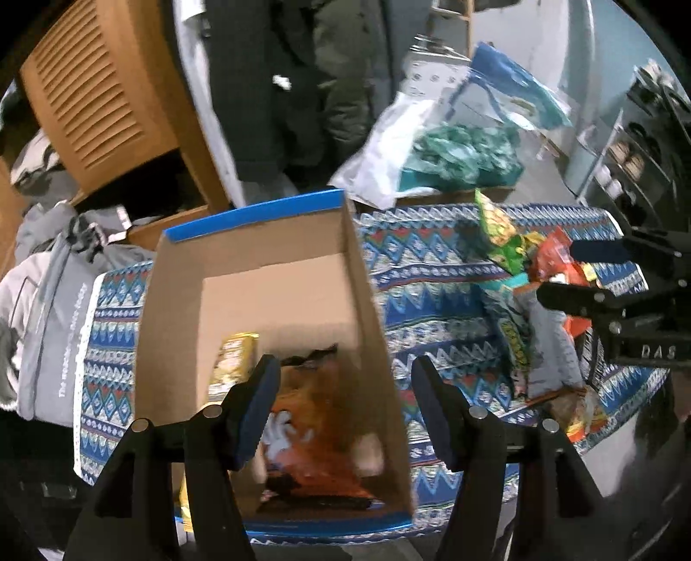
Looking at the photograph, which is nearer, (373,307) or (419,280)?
(373,307)

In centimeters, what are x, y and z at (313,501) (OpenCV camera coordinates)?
(-2.6, 17.6, 16.8)

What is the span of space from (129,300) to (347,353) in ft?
1.23

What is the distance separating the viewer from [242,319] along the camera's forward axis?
1.047 feet

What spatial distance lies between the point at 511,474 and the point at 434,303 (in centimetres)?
22.5

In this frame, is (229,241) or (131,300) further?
(131,300)

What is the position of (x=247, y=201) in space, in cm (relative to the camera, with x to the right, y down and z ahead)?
(-24.9, -23.0, 62.6)

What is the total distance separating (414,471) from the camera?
0.21 m

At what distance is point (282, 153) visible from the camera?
47.4 centimetres

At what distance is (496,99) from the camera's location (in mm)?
340

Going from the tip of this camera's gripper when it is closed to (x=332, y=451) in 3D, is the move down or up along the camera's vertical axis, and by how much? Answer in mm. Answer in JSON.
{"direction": "down", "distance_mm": 98}

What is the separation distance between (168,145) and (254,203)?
28.4cm

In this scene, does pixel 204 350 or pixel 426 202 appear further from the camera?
pixel 426 202

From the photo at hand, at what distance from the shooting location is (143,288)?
34.9 cm

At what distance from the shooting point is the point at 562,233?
0.884 feet

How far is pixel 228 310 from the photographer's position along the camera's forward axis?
0.33 m

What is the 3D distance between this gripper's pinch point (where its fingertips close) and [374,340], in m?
0.10

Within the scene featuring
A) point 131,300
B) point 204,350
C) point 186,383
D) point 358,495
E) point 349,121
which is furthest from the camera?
point 349,121

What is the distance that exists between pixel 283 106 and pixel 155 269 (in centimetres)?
39.0

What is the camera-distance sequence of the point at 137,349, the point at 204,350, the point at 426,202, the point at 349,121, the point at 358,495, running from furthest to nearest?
the point at 426,202 > the point at 349,121 > the point at 204,350 > the point at 137,349 > the point at 358,495

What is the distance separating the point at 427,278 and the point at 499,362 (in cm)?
14.0

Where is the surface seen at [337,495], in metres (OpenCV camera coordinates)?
(-0.005, 0.168, 0.169)

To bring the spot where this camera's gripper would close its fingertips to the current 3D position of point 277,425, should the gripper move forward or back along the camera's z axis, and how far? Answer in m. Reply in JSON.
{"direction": "forward", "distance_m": 0.056}

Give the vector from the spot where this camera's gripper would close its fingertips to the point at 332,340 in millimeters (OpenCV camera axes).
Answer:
(-13, 23, 169)

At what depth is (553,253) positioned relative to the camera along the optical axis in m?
0.28

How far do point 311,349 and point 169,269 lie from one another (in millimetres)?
194

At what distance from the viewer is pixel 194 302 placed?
316 millimetres
